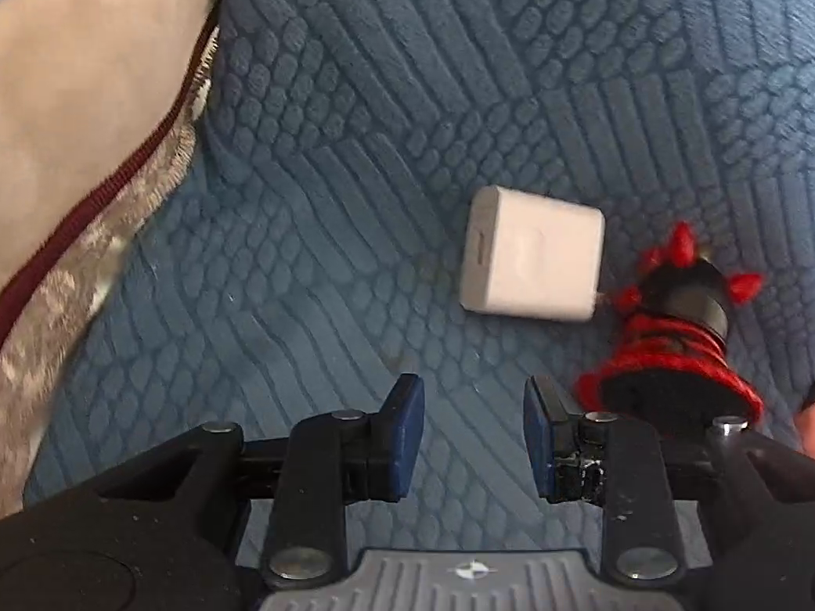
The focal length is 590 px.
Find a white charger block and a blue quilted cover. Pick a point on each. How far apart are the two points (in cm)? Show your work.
White charger block: pixel (535, 250), depth ≈ 23.9 cm
Blue quilted cover: pixel (795, 10), depth ≈ 16.5 cm
Offset in the image plane ≈ 11.7 cm
Depth offset = 23.9 - 16.5 = 7.4 cm
Total distance = sqrt(offset in the image plane^2 + depth offset^2) = sqrt(11.7^2 + 7.4^2) = 13.8 cm
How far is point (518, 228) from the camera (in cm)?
23.7
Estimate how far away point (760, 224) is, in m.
0.243
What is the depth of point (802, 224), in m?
0.237
